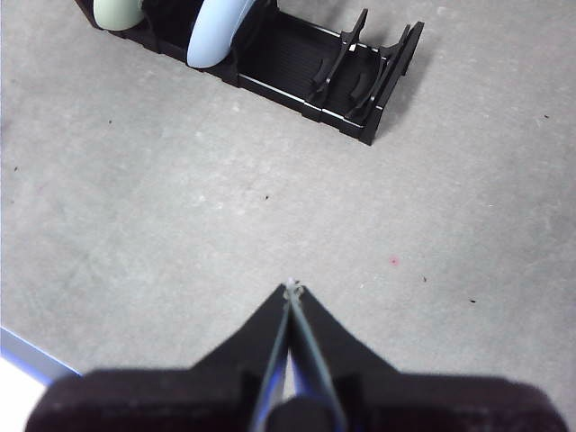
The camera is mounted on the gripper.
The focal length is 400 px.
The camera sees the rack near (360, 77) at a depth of 19.6 in.
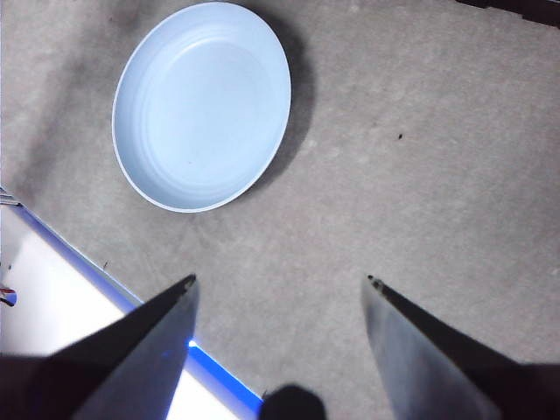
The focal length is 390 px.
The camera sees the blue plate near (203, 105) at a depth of 15.5 in.
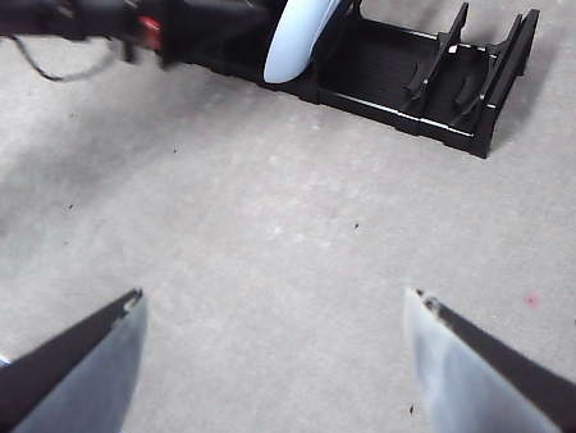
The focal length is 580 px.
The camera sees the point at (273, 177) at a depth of 22.8 in.
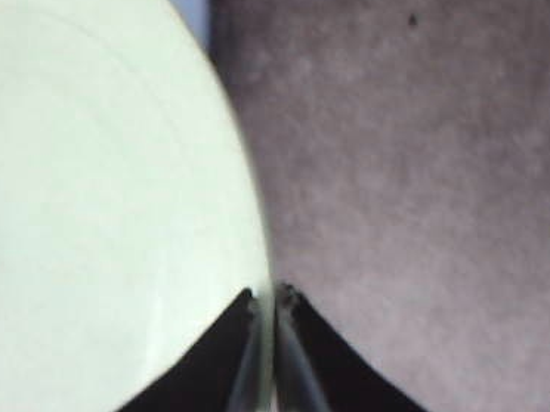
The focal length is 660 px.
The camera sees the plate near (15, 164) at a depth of 6.8 in.
